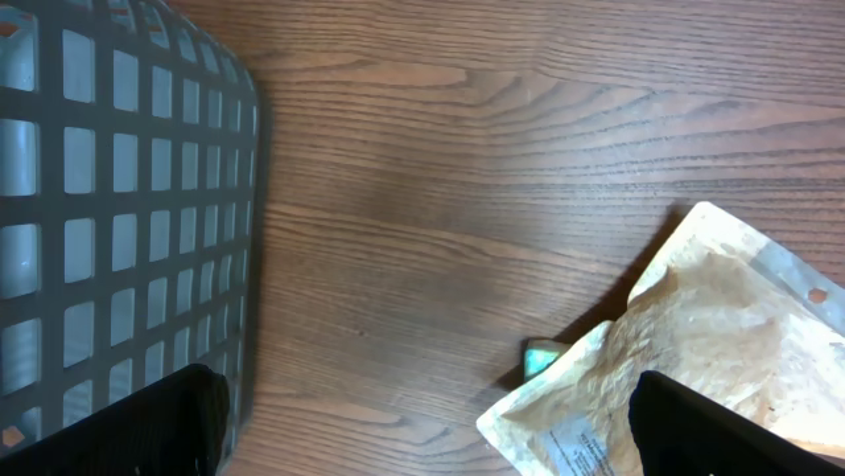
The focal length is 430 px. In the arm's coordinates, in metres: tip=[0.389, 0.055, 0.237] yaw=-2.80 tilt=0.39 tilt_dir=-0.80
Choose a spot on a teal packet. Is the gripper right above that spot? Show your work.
Teal packet: at (541, 357)
Spot straight below the gripper: (476, 252)
Offset right in the image ≈ 0.050 m
Offset up in the image ≈ -0.072 m
Image right, in the arm's axes = (cos(yaw), sin(yaw)) = (cos(-2.80), sin(-2.80)) = (-0.942, -0.335)
Image up, in the arm's axes = (-sin(yaw), cos(yaw)) = (0.335, -0.942)
Move = offset right * image right + offset up * image up = 0.050 * (-0.942, -0.335) + (-0.072) * (0.335, -0.942) = (-0.071, 0.051) m
New position = tip + move = (0.389, 0.055) + (-0.071, 0.051) = (0.318, 0.106) m
Length of the move = sqrt((-0.071)^2 + 0.051^2) = 0.087 m
Lined up (within 0.02 m)? 0.087 >= 0.02, so no
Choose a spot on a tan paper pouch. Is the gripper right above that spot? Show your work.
Tan paper pouch: at (714, 345)
Spot straight below the gripper: (476, 252)
Offset right in the image ≈ 0.136 m
Offset up in the image ≈ -0.037 m
Image right, in the arm's axes = (cos(yaw), sin(yaw)) = (cos(-2.80), sin(-2.80)) = (-0.942, -0.335)
Image up, in the arm's axes = (-sin(yaw), cos(yaw)) = (0.335, -0.942)
Move = offset right * image right + offset up * image up = 0.136 * (-0.942, -0.335) + (-0.037) * (0.335, -0.942) = (-0.141, -0.011) m
New position = tip + move = (0.389, 0.055) + (-0.141, -0.011) = (0.248, 0.044) m
Length of the move = sqrt((-0.141)^2 + (-0.011)^2) = 0.141 m
Lined up (within 0.02 m)? 0.141 >= 0.02, so no
